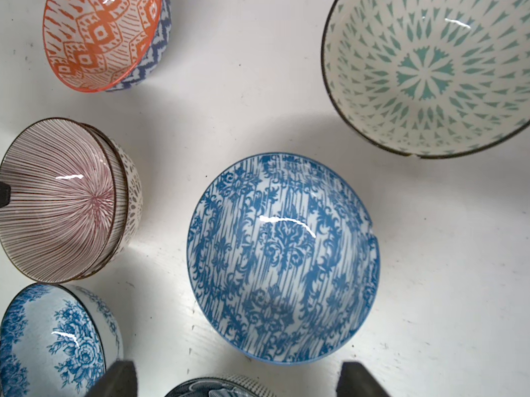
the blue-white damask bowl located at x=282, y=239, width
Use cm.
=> about 11.7 cm
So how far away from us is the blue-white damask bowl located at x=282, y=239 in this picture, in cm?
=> about 24.6 cm
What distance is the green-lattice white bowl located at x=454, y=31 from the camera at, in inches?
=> about 8.4 in
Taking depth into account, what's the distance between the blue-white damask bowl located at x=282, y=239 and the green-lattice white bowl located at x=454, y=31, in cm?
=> about 16.9 cm
